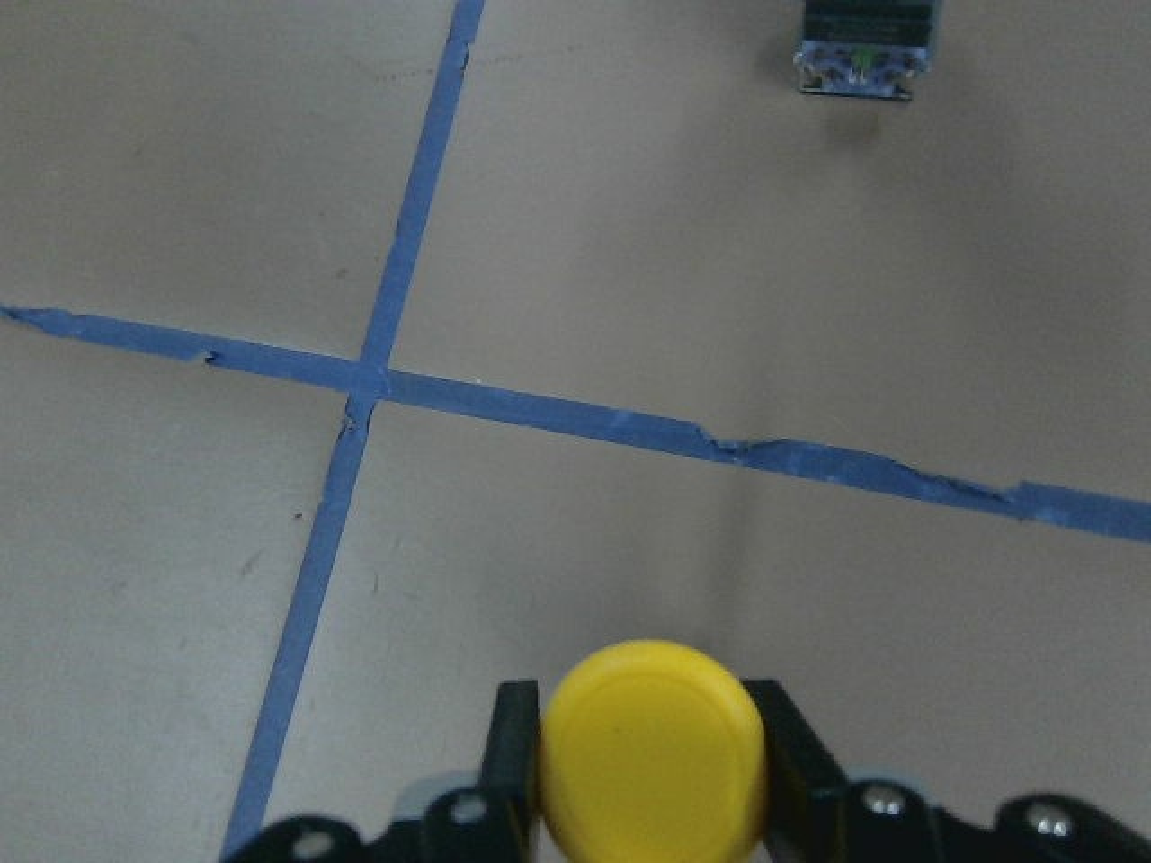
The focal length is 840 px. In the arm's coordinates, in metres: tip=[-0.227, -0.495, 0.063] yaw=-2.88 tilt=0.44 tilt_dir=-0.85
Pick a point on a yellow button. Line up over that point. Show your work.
Yellow button: pixel (653, 756)
Spot straight below the gripper: (640, 732)
Error right in the image ≈ 0.005 m
Error up in the image ≈ -0.002 m
Image right, in the arm's axes = (cos(yaw), sin(yaw)) = (cos(-2.88), sin(-2.88)) = (-0.966, -0.259)
Image up, in the arm's axes = (-sin(yaw), cos(yaw)) = (0.259, -0.966)
Move = error right × image right + error up × image up = 0.005 × (-0.966, -0.259) + (-0.002) × (0.259, -0.966) = (-0.005, 0.001) m
New position = tip + move = (-0.227, -0.495) + (-0.005, 0.001) = (-0.232, -0.494) m
Length of the move = √((-0.005)² + 0.001²) = 0.005 m
Lined up before the move (within 0.02 m)? 0.005 < 0.02, so yes
